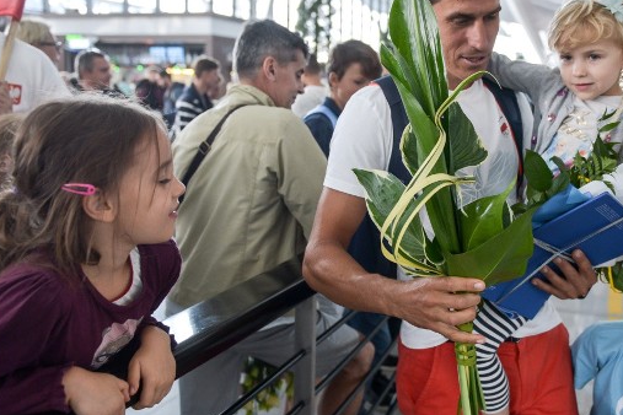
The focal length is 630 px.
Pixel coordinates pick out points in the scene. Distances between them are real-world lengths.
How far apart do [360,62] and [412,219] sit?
10.3 feet

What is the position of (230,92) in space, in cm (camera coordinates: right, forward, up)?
(-34, 270, 49)

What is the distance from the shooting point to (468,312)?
1019mm

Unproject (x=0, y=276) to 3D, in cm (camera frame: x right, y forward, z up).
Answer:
(-54, 120, -12)

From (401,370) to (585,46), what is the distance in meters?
1.10

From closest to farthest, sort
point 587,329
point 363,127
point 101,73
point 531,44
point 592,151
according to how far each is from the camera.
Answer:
point 592,151
point 363,127
point 587,329
point 101,73
point 531,44

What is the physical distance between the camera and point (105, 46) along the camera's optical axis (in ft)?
71.7

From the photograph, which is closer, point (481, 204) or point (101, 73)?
point (481, 204)

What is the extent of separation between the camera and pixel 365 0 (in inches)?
1711

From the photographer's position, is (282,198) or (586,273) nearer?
(586,273)

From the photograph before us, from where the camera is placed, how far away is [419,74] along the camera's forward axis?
3.18 feet

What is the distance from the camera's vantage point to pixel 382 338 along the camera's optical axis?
3.07 metres

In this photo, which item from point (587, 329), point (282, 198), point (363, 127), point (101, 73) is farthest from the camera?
point (101, 73)

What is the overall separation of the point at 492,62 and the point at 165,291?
111cm

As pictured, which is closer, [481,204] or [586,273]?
[481,204]

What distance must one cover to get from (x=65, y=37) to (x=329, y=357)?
73.2ft

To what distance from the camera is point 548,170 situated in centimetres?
116

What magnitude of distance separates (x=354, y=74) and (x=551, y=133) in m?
2.34

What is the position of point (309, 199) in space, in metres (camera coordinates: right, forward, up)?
(-0.01, 2.34, 0.03)

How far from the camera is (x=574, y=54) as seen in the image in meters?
1.87

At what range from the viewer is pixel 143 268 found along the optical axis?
4.92ft

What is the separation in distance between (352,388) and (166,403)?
4.74 feet

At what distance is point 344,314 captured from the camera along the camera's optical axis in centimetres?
242
